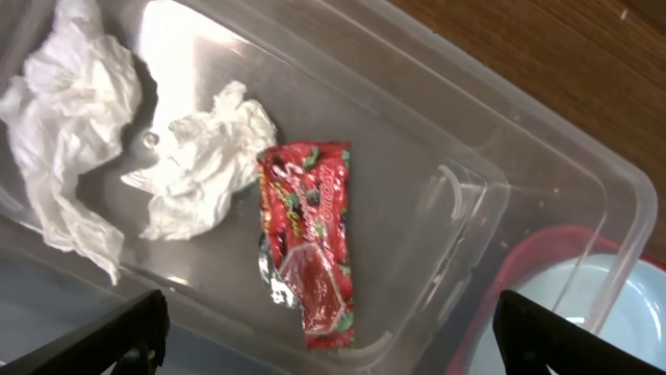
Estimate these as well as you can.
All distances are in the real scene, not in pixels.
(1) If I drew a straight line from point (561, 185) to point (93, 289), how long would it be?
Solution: I'd say 32.1cm.
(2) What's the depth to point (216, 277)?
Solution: The depth is 21.3cm.
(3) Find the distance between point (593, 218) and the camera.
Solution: Close to 24.3cm.
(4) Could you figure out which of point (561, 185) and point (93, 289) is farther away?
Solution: Point (561, 185) is the more distant one.
